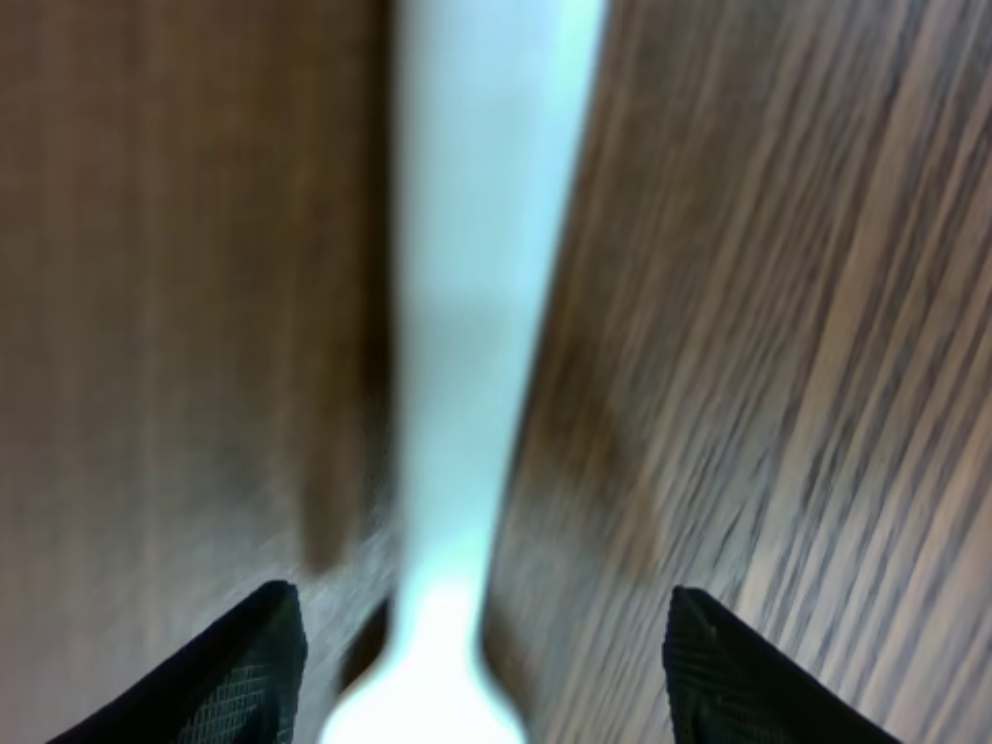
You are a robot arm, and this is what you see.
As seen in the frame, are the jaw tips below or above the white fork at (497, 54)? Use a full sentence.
The jaw tips appear below the white fork at (497, 54) in the frame.
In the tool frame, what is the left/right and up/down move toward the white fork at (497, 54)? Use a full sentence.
To aim the arm at the white fork at (497, 54), jog it 0.1 inches right and 2.8 inches up.
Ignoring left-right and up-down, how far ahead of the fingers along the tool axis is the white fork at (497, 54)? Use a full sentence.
The along-axis distance from the fingertips to the white fork at (497, 54) works out to 0.6 inches.
